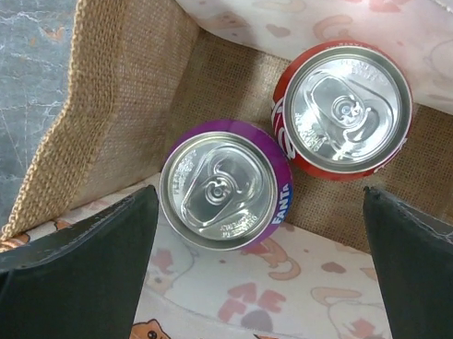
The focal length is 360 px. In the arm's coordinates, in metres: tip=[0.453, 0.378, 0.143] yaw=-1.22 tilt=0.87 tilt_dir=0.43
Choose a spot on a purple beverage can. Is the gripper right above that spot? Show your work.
Purple beverage can: at (225, 184)
Spot straight below the gripper: (262, 195)
Gap right in the image ≈ -0.016 m
Gap up in the image ≈ 0.005 m
Image right, in the arm's axes = (cos(yaw), sin(yaw)) = (cos(-1.22), sin(-1.22)) = (0.344, -0.939)
Image up, in the arm's axes = (-sin(yaw), cos(yaw)) = (0.939, 0.344)
Move = gap right · image right + gap up · image up = -0.016 · (0.344, -0.939) + 0.005 · (0.939, 0.344) = (-0.001, 0.017) m
Target = tip + move = (0.453, 0.378) + (-0.001, 0.017) = (0.452, 0.395) m
Distance to move = √((-0.001)² + 0.017²) = 0.017 m
Lined up (within 0.02 m)? 0.017 < 0.02, so yes
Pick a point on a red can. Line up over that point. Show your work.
Red can: at (342, 102)
Spot straight below the gripper: (262, 195)
Gap right in the image ≈ 0.035 m
Gap up in the image ≈ 0.040 m
Image right, in the arm's axes = (cos(yaw), sin(yaw)) = (cos(-1.22), sin(-1.22)) = (0.344, -0.939)
Image up, in the arm's axes = (-sin(yaw), cos(yaw)) = (0.939, 0.344)
Move = gap right · image right + gap up · image up = 0.035 · (0.344, -0.939) + 0.040 · (0.939, 0.344) = (0.050, -0.019) m
Target = tip + move = (0.453, 0.378) + (0.050, -0.019) = (0.503, 0.359) m
Distance to move = √(0.050² + (-0.019)²) = 0.053 m
Lined up before the move (within 0.02 m)? 0.053 ≥ 0.02, so no
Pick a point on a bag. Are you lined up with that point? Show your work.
Bag: at (184, 44)
Spot straight below the gripper: (262, 195)
Gap right in the image ≈ -0.053 m
Gap up in the image ≈ 0.085 m
Image right, in the arm's axes = (cos(yaw), sin(yaw)) = (cos(-1.22), sin(-1.22)) = (0.344, -0.939)
Image up, in the arm's axes = (-sin(yaw), cos(yaw)) = (0.939, 0.344)
Move = gap right · image right + gap up · image up = -0.053 · (0.344, -0.939) + 0.085 · (0.939, 0.344) = (0.062, 0.079) m
Target = tip + move = (0.453, 0.378) + (0.062, 0.079) = (0.515, 0.457) m
Distance to move = √(0.062² + 0.079²) = 0.100 m
Lined up (within 0.02 m)? 0.100 ≥ 0.02, so no
